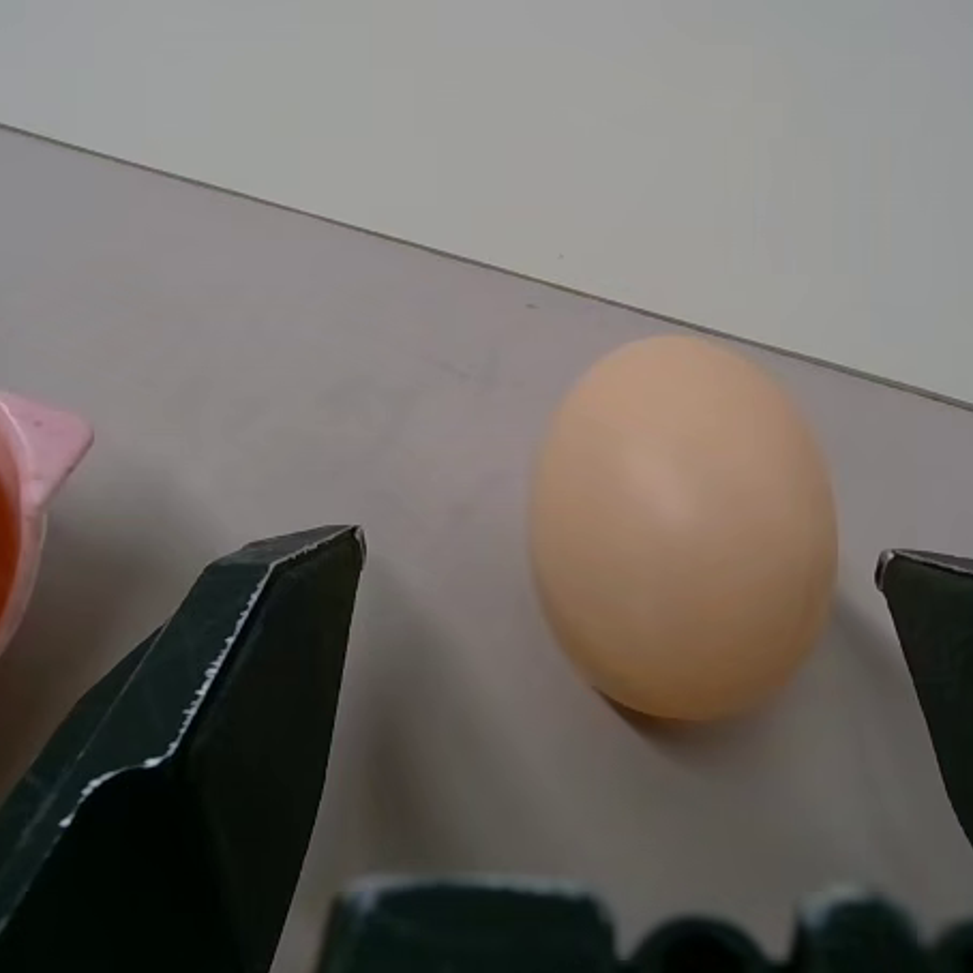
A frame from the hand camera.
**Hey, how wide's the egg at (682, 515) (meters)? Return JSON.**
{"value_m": 0.040}

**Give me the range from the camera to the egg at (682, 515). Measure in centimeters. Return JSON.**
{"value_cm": 9.7}

